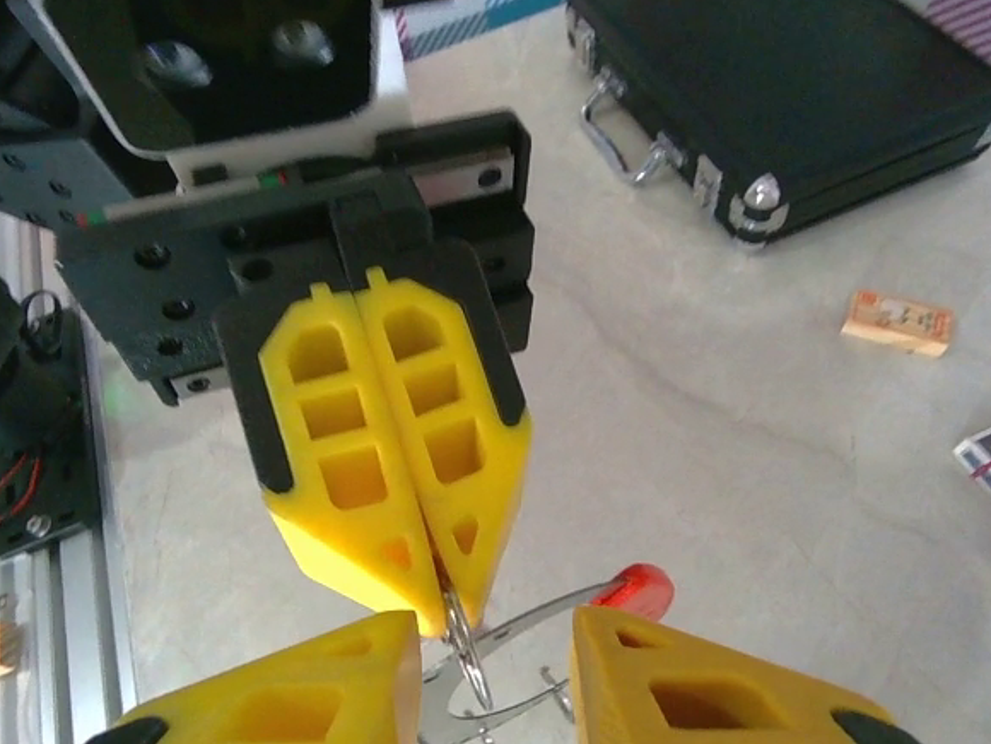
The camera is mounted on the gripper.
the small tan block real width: 3.2 cm.
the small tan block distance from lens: 42.5 cm.
